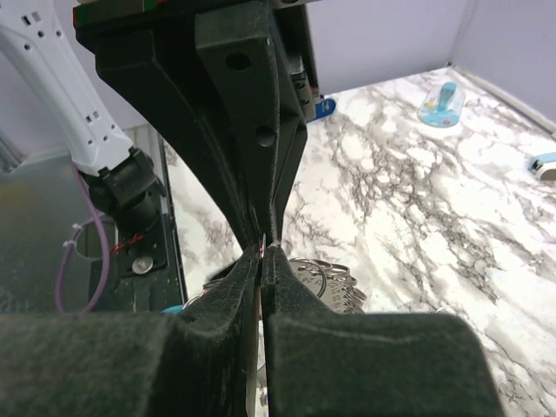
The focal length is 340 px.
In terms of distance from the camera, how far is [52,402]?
29 mm

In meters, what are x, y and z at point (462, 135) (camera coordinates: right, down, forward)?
(0.354, -0.143, 0.656)

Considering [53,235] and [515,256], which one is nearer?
[515,256]

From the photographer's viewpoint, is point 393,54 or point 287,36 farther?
point 393,54

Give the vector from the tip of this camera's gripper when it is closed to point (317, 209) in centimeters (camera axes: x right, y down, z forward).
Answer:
(6.8, -1.9, 40.7)

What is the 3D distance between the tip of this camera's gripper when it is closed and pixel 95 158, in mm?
350

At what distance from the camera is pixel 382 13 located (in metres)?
0.732

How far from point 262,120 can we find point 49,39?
13.24 inches

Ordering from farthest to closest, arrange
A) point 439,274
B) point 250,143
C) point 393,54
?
point 393,54, point 439,274, point 250,143

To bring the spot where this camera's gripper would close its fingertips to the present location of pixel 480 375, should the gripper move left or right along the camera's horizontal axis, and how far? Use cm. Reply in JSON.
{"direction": "right", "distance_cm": 2.5}

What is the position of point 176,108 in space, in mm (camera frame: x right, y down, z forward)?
(-36, -35, 118)

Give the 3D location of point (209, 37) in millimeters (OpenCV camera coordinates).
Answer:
(-20, -48, 95)

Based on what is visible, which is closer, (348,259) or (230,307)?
(230,307)

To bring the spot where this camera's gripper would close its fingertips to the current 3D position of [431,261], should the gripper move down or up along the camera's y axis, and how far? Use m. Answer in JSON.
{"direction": "down", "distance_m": 0.054}

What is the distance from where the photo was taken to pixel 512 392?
0.366 m

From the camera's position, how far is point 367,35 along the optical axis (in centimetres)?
75.5

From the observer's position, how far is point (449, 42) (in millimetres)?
841

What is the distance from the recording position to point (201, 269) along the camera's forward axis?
1.631ft

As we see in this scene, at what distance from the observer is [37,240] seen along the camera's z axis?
55.2 centimetres

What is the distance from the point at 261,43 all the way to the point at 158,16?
0.032m

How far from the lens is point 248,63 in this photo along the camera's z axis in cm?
10.2

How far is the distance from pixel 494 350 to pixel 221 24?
0.456m

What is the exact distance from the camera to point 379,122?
0.702m

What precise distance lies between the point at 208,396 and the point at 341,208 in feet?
1.711

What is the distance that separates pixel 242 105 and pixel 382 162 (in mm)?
545

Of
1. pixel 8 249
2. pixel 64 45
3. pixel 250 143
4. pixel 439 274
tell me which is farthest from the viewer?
pixel 8 249

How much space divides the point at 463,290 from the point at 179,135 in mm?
443
